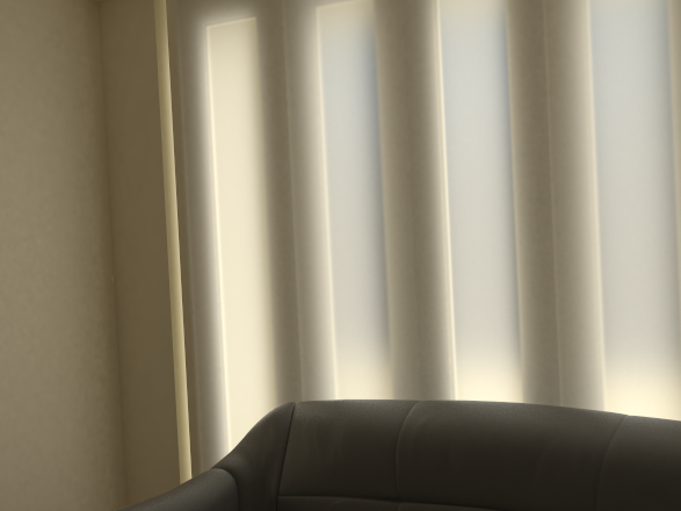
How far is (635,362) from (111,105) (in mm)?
2606

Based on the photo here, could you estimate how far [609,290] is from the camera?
134 inches

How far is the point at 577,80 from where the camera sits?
3.41 meters

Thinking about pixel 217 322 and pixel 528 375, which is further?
pixel 217 322

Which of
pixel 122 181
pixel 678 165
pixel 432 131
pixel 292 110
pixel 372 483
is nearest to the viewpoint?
pixel 678 165

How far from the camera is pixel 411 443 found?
11.2ft

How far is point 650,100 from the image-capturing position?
129 inches

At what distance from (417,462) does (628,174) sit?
1161mm

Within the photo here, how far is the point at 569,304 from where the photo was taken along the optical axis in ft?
11.4

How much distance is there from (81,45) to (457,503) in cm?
266

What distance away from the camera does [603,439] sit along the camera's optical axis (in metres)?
3.09

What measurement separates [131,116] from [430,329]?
1755mm

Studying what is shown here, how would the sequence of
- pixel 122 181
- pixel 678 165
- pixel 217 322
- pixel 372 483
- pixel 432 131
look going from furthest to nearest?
1. pixel 122 181
2. pixel 217 322
3. pixel 432 131
4. pixel 372 483
5. pixel 678 165

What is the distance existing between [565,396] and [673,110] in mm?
1014

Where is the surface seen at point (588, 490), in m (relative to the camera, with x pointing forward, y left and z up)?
(3.03, -0.73, -0.69)

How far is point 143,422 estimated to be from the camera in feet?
15.4

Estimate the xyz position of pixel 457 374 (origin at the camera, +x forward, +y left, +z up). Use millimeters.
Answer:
(3736, -425, -431)

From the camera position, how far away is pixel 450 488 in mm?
3294

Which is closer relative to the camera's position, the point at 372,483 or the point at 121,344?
the point at 372,483

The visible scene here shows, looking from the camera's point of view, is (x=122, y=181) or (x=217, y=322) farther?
(x=122, y=181)

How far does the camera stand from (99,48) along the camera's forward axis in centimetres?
468

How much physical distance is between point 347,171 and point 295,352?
0.77 meters

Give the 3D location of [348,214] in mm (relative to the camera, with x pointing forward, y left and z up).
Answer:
(3960, -31, 159)
